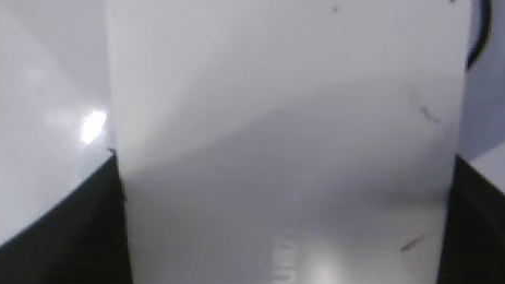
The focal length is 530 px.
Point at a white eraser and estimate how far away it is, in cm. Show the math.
Pixel: (285, 99)
Edges: (115, 131), (458, 131)
Size in pixels = 458 - 115 = 343 px
Actual size ≈ 6.3 cm
Depth = focal length · actual size / size in pixels = 530 · 6.3 / 343 = 9.7 cm
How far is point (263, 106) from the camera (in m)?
0.10
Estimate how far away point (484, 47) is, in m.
0.13
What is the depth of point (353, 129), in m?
0.10
